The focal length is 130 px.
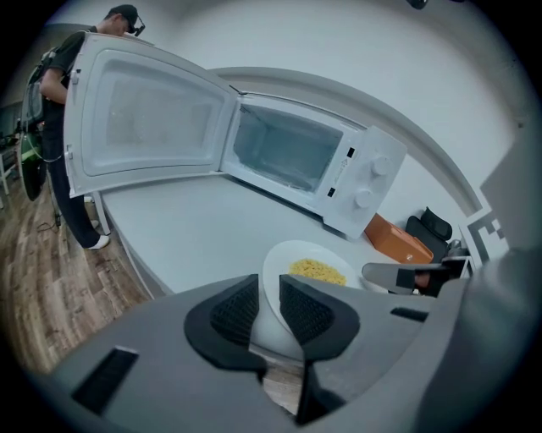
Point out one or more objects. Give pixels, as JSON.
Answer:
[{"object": "person", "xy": [60, 75]}]

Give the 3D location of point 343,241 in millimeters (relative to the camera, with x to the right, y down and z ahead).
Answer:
(177, 65, 284)

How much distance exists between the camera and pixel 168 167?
0.740ft

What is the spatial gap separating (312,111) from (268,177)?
0.665ft

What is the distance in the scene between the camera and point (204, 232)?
165mm

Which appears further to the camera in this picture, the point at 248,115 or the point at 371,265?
the point at 248,115

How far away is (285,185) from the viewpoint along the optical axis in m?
0.353

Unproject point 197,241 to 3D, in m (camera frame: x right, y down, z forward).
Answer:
(-0.091, 0.034, 0.147)

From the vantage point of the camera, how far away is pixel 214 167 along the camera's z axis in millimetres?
345

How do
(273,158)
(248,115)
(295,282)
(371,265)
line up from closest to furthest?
(295,282), (371,265), (248,115), (273,158)

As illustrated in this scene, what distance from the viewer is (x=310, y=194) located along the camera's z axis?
34.2 centimetres

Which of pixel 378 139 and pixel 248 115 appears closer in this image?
pixel 378 139

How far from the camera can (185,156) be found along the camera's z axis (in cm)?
25.3

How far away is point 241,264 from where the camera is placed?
0.466 ft

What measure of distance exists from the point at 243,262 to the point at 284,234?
0.330 feet

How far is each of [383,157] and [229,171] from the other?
0.388 m

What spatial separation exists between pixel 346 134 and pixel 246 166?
0.287 m

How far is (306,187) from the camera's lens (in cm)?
42.1
